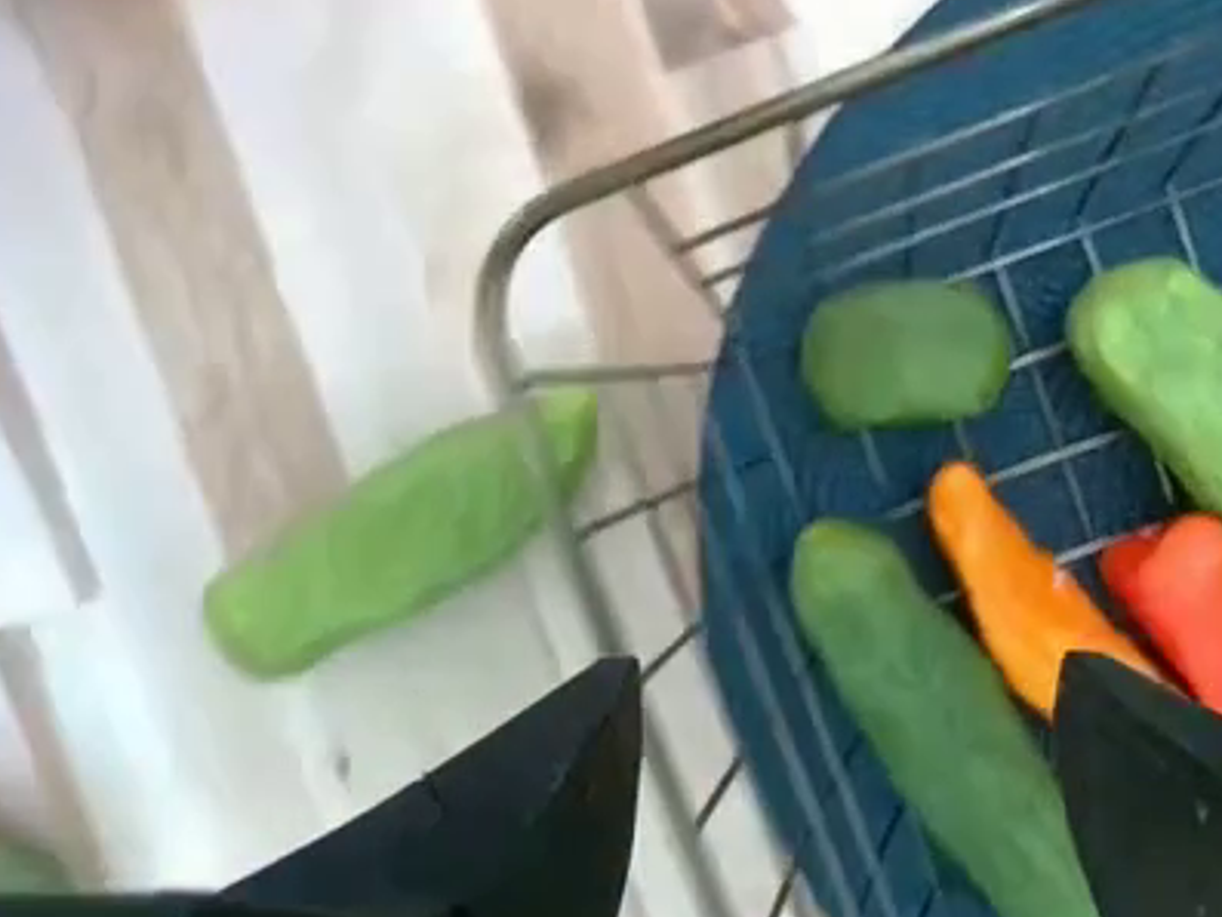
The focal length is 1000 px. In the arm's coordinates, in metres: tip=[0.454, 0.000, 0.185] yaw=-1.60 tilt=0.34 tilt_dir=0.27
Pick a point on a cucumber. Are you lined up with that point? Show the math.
Cucumber: at (912, 675)
Where the gripper would land: (863, 582)
Gap right in the picture ≈ 0.013 m
Gap up in the picture ≈ -0.024 m
Picture right, in the arm's axes = (cos(yaw), sin(yaw)) = (cos(-1.60), sin(-1.60)) = (-0.029, -1.000)
Picture up, in the arm's axes = (-sin(yaw), cos(yaw)) = (1.000, -0.029)
Move = gap right × picture right + gap up × picture up = 0.013 × (-0.029, -1.000) + (-0.024) × (1.000, -0.029) = (-0.024, -0.012) m
New position = tip + move = (0.454, 0.000) + (-0.024, -0.012) = (0.430, -0.012) m
Distance to move = √((-0.024)² + (-0.012)²) = 0.027 m
Lined up (within 0.02 m)? 0.027 ≥ 0.02, so no
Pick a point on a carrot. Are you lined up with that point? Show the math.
Carrot: at (1035, 613)
Where the gripper would land: (863, 582)
Gap right in the picture ≈ 0.046 m
Gap up in the picture ≈ -0.010 m
Picture right, in the arm's axes = (cos(yaw), sin(yaw)) = (cos(-1.60), sin(-1.60)) = (-0.029, -1.000)
Picture up, in the arm's axes = (-sin(yaw), cos(yaw)) = (1.000, -0.029)
Move = gap right × picture right + gap up × picture up = 0.046 × (-0.029, -1.000) + (-0.010) × (1.000, -0.029) = (-0.011, -0.046) m
New position = tip + move = (0.454, 0.000) + (-0.011, -0.046) = (0.443, -0.046) m
Distance to move = √((-0.011)² + (-0.046)²) = 0.047 m
Lined up (within 0.02 m)? 0.047 ≥ 0.02, so no
